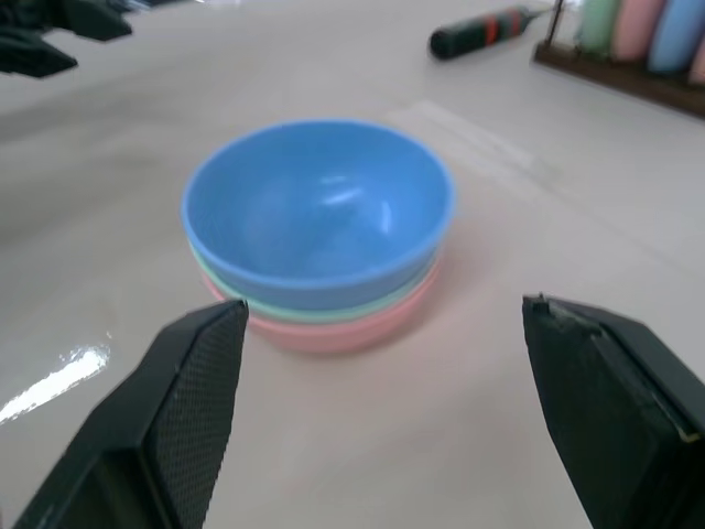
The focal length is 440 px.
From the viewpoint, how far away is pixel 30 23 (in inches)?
12.98

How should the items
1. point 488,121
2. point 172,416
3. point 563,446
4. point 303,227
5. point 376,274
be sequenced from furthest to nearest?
1. point 488,121
2. point 303,227
3. point 376,274
4. point 563,446
5. point 172,416

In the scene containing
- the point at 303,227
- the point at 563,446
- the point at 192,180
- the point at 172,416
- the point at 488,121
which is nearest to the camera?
the point at 172,416

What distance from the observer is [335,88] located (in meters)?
0.470

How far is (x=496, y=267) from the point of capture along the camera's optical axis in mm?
287

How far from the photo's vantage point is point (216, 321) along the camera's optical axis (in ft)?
0.270

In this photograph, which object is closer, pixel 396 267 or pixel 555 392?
pixel 555 392

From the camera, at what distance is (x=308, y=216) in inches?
11.24

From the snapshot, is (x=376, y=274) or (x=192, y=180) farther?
(x=192, y=180)

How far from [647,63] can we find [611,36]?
0.151ft

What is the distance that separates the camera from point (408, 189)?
0.268 metres

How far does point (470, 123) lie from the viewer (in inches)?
16.41

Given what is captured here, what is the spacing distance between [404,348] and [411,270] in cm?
6.5

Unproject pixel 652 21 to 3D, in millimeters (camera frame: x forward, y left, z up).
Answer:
(421, -298, 239)

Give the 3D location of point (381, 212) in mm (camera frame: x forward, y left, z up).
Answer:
(283, -22, 34)

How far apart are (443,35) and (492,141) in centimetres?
18.4

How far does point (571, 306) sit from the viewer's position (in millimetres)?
84

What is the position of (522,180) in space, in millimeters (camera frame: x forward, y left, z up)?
(353, -143, 69)

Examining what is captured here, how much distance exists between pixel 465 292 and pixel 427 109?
240mm

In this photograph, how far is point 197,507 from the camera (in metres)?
0.070

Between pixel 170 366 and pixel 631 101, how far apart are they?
20.65 inches

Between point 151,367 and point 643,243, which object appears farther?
point 643,243

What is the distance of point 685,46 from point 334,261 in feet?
1.370
